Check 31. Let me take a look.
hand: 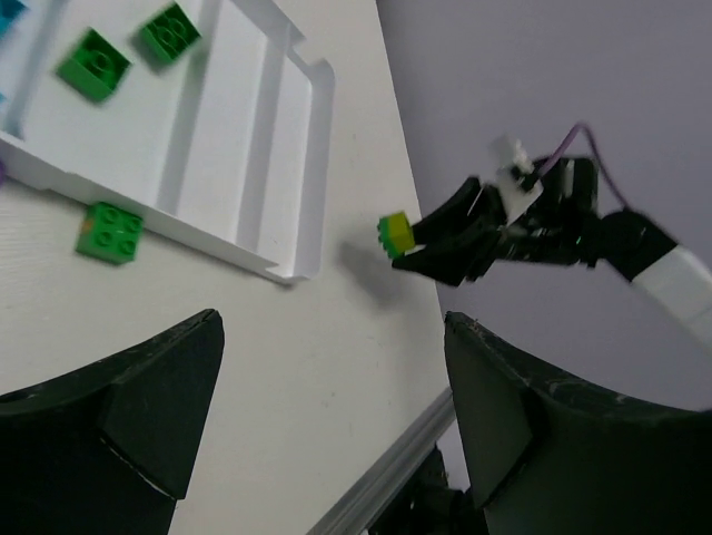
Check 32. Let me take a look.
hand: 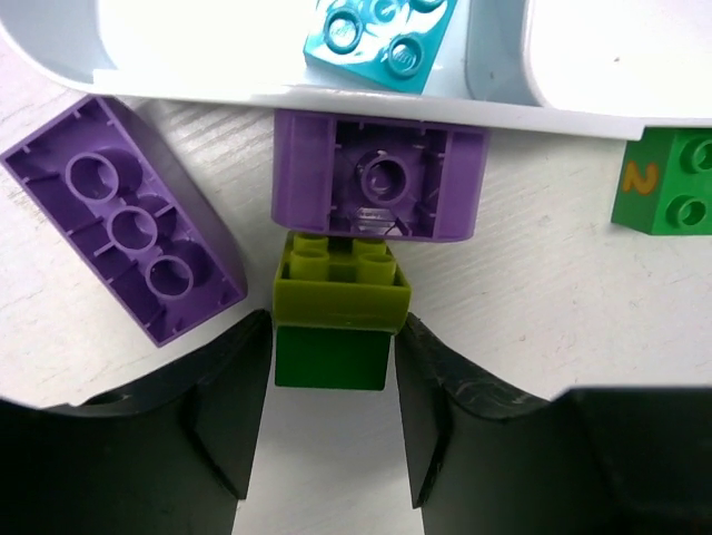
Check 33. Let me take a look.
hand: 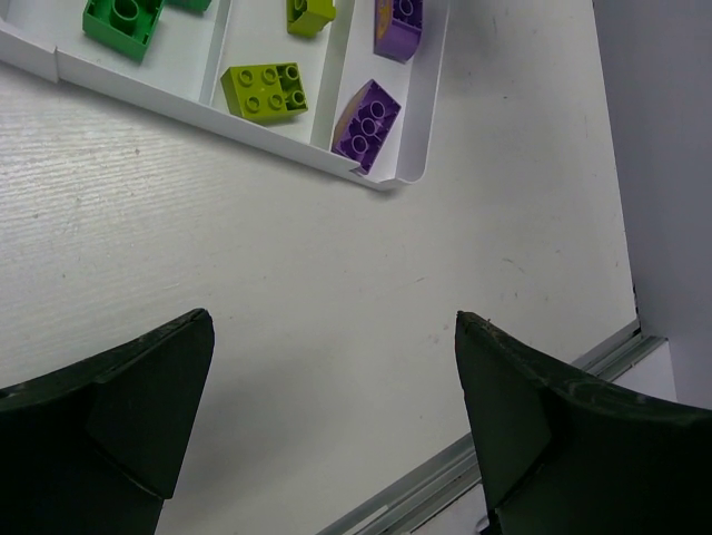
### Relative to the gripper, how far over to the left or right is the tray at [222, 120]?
Left 70 mm.

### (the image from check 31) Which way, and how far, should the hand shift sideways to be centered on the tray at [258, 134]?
Left 85 mm.

